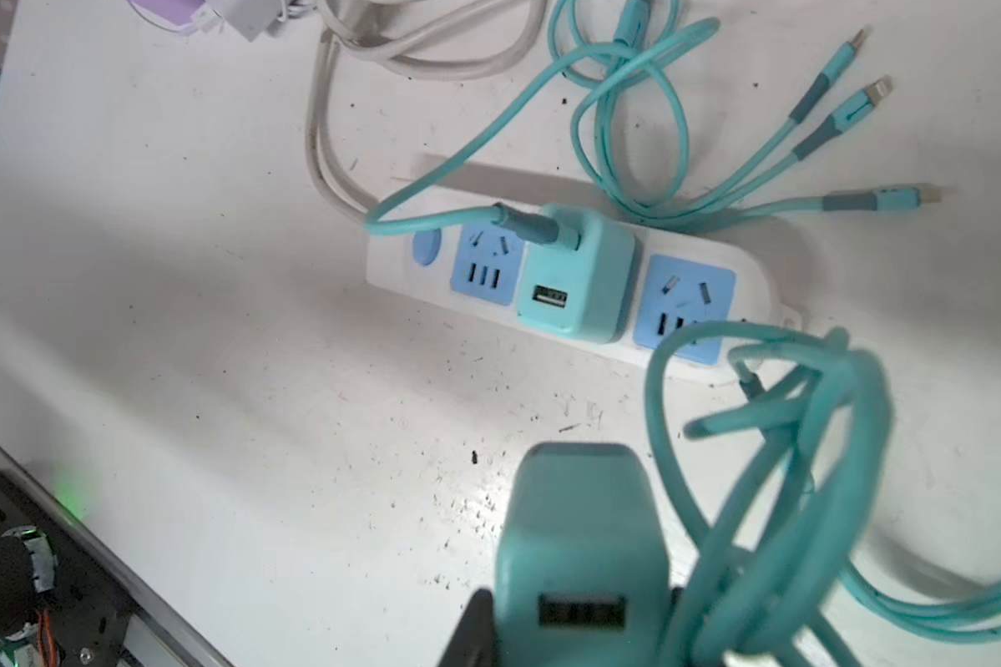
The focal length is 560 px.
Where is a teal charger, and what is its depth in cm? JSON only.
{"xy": [577, 522], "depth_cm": 8.0}
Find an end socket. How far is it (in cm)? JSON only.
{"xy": [685, 300], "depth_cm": 21.2}
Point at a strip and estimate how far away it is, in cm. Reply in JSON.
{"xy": [760, 275], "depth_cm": 20.3}
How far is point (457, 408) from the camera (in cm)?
28.2
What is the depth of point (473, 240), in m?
0.251
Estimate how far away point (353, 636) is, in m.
0.298
